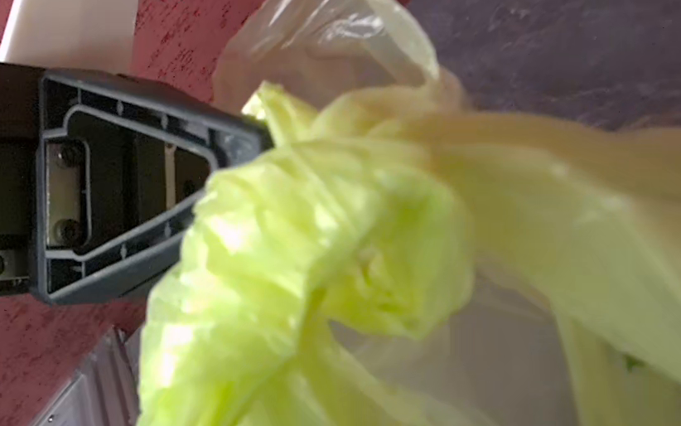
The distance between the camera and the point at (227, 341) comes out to 77 mm.
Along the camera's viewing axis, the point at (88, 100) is 145 mm out.
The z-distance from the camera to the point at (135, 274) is 144 mm.
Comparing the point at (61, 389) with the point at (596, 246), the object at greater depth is the point at (61, 389).
